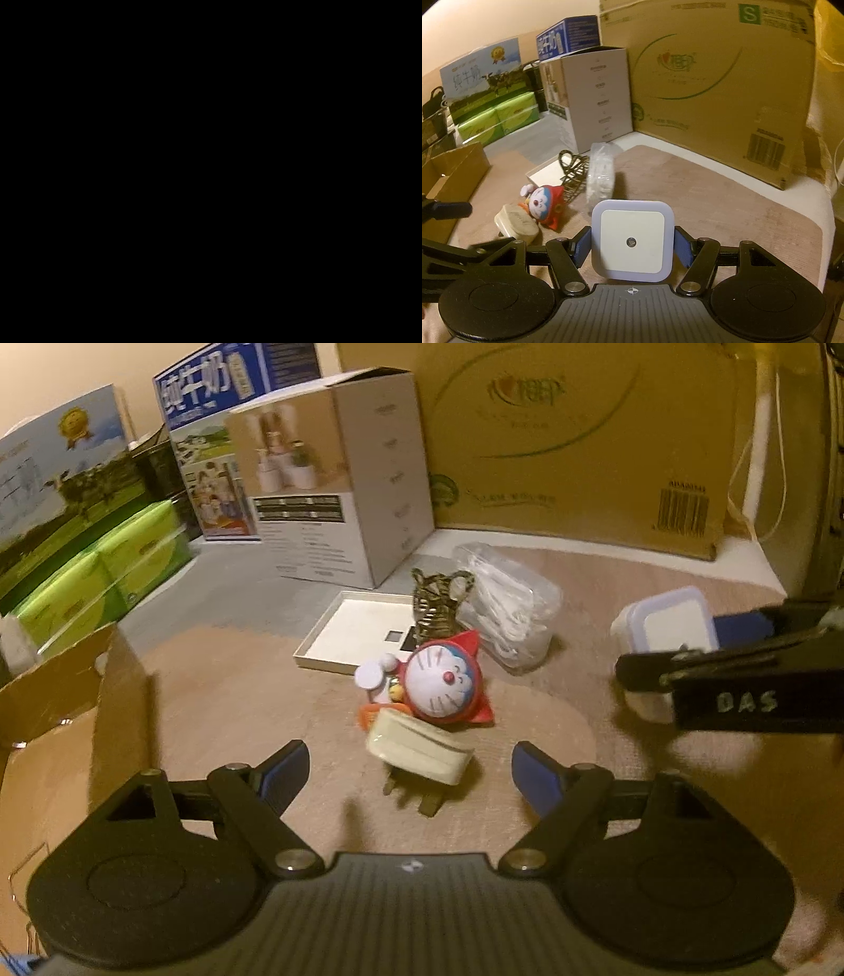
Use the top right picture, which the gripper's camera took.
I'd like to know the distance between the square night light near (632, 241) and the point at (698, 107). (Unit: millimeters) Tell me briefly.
Just about 237 mm.
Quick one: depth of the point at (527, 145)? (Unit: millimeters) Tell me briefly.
414 mm, roughly.
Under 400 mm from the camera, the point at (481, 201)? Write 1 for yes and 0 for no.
1
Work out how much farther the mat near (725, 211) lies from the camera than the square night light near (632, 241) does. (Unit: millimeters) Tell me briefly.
94 mm more distance.
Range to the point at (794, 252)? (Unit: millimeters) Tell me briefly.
Looks like 156 mm.
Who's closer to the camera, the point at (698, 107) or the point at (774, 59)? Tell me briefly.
The point at (774, 59) sits closer.
